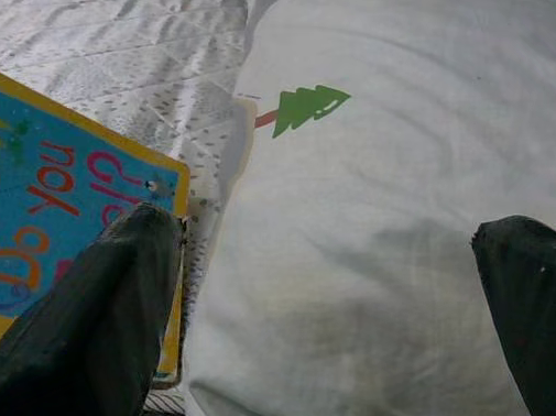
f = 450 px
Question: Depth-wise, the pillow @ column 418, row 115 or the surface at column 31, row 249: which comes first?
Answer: The closer one is the pillow @ column 418, row 115.

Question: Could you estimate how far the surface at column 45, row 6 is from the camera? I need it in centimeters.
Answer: Its depth is about 67.8 centimeters.

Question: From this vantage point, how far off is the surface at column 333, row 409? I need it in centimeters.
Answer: Approximately 19.0 centimeters.

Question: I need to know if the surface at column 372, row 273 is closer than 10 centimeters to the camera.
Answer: nope

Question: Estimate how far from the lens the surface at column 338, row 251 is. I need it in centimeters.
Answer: Roughly 18.7 centimeters.

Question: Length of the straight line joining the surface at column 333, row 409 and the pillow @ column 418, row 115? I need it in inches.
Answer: ~5.5 inches

